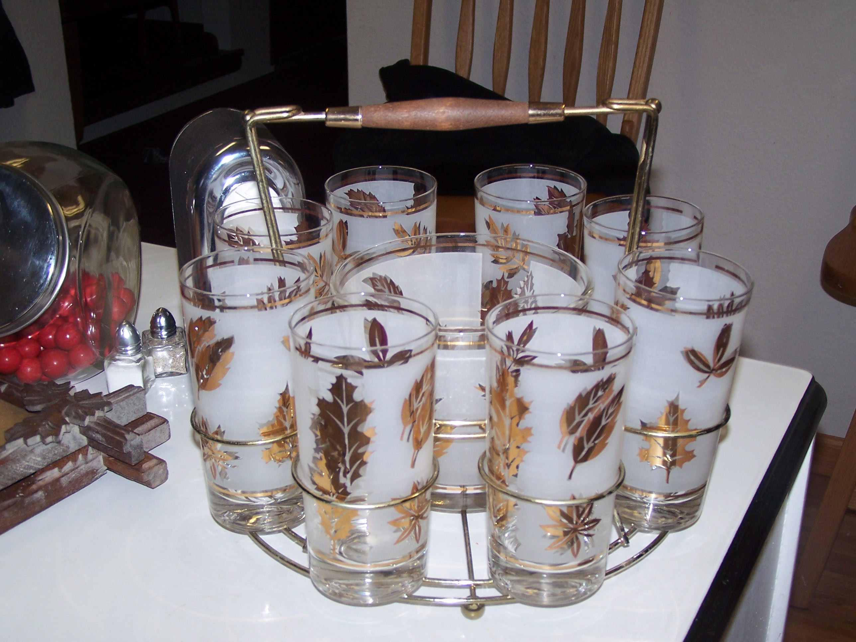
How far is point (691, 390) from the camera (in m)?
0.650
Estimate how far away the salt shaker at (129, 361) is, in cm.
86.3
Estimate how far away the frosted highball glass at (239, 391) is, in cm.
68.2
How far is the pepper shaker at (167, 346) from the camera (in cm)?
88.6
